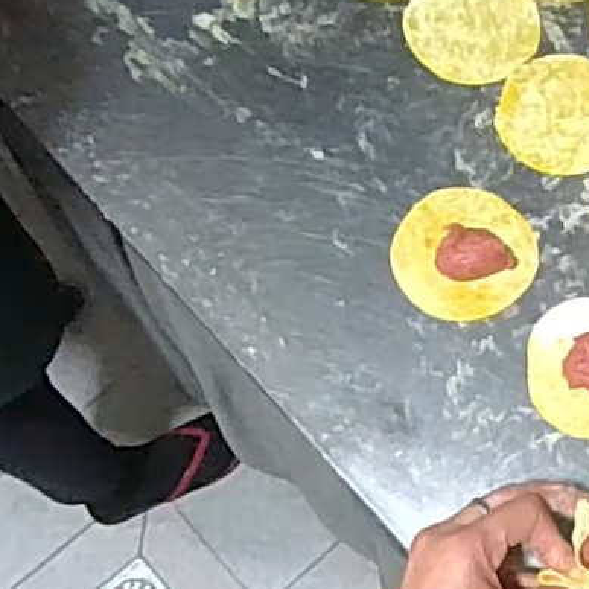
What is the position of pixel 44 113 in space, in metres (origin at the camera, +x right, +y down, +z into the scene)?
(-0.147, -0.108, 0.614)

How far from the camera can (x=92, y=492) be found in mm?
1193

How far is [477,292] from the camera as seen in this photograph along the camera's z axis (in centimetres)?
53.4

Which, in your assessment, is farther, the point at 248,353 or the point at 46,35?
the point at 46,35

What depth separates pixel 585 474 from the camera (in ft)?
1.601

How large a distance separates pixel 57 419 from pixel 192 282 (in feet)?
1.955

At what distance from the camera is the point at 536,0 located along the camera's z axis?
606 mm

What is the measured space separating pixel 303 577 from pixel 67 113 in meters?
0.853

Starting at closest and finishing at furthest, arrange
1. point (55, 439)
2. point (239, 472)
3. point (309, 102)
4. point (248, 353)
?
1. point (248, 353)
2. point (309, 102)
3. point (55, 439)
4. point (239, 472)

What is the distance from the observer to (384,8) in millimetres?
615

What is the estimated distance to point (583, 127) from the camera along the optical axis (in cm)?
56.8

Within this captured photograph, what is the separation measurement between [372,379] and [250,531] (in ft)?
2.776

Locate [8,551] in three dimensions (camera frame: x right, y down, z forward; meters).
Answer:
(-0.389, 0.359, 1.352)

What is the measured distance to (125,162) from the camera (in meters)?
0.596

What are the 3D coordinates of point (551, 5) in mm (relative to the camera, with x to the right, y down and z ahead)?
(167, -187, 603)

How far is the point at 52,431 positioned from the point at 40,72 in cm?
57.5

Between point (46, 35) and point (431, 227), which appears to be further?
point (46, 35)

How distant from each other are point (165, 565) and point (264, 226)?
86.7cm

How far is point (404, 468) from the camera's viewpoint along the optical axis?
503mm

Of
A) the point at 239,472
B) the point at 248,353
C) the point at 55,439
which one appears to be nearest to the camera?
the point at 248,353

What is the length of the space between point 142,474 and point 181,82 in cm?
72.9

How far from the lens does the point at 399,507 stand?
1.621ft
